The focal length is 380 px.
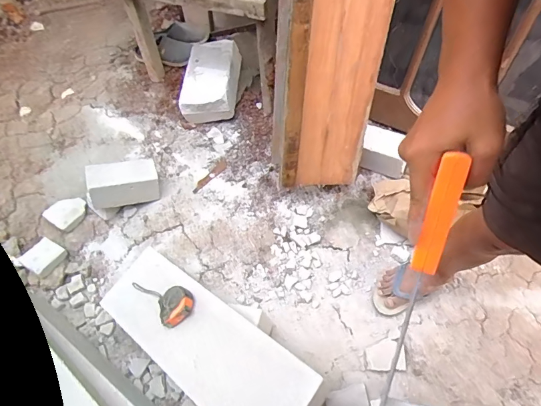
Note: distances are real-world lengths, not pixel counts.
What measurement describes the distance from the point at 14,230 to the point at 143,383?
0.697 meters

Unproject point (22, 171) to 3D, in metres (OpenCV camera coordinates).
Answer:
(-0.919, -0.118, 1.391)

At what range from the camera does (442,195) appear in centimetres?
32.1

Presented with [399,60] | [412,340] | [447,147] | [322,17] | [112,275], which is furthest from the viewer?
[399,60]

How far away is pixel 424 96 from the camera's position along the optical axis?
1.312m

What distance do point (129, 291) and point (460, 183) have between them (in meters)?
0.926

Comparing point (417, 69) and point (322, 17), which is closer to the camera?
point (322, 17)

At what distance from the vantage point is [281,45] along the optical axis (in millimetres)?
1083

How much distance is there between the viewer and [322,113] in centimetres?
105.1

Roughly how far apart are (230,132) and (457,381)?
3.495 ft

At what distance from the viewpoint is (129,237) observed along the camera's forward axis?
123.1 cm

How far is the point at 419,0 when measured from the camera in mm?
1194

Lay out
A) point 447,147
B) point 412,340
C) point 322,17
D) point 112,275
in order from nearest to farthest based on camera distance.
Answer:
1. point 447,147
2. point 322,17
3. point 412,340
4. point 112,275

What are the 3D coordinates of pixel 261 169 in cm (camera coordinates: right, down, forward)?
(-3.2, -12.0, 133.6)

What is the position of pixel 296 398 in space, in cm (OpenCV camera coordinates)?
(5.1, 38.4, 73.8)

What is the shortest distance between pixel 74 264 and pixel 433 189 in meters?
1.193

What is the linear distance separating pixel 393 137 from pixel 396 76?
25.5 centimetres

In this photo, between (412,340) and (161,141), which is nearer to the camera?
(412,340)

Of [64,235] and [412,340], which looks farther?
[64,235]

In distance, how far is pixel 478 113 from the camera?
0.301m

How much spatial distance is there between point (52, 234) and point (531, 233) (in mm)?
1306

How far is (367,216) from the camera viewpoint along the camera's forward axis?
1.270 metres

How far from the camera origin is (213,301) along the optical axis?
3.044 feet
